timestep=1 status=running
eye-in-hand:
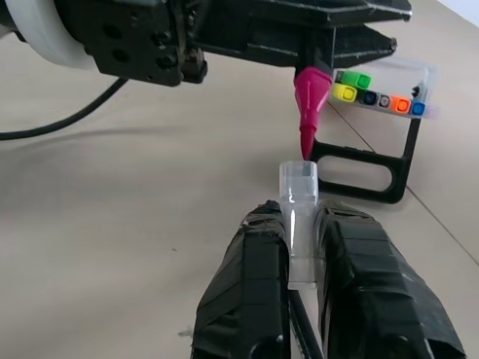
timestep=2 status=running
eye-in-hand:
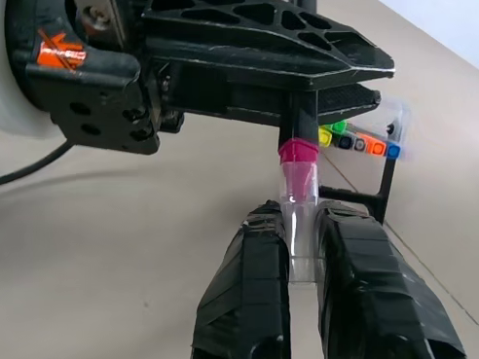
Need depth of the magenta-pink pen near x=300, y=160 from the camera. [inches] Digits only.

4.1

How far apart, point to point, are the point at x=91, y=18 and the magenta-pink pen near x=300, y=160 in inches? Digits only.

2.5

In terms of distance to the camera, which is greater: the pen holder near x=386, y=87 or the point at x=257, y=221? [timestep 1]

pen holder near x=386, y=87

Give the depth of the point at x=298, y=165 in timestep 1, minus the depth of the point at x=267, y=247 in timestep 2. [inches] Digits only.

1.4

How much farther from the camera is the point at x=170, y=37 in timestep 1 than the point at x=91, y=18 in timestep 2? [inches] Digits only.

1.1

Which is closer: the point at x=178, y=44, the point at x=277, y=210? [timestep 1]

point at x=277, y=210

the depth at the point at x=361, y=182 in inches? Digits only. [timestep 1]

11.9

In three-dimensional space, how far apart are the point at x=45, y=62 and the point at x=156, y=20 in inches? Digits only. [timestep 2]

1.2

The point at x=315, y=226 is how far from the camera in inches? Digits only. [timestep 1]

3.8

